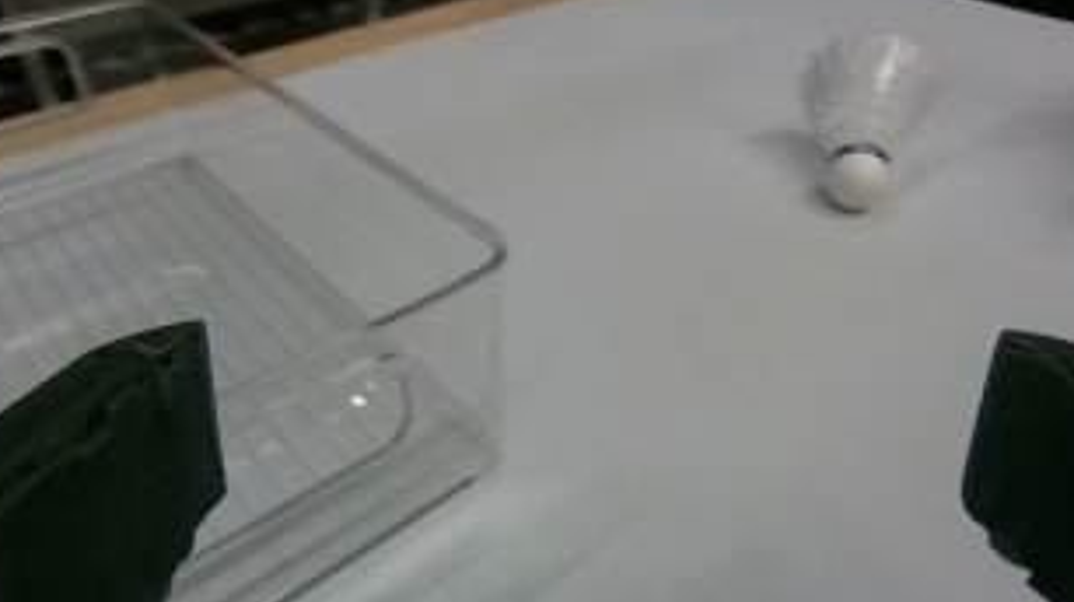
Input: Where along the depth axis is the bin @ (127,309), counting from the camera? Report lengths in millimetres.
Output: Approx. 284 mm.
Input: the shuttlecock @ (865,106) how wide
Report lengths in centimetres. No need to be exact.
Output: Approx. 5 cm.
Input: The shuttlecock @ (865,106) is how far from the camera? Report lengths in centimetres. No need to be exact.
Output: Approx. 34 cm.
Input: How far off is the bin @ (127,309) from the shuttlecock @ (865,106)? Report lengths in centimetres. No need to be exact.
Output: Approx. 32 cm.
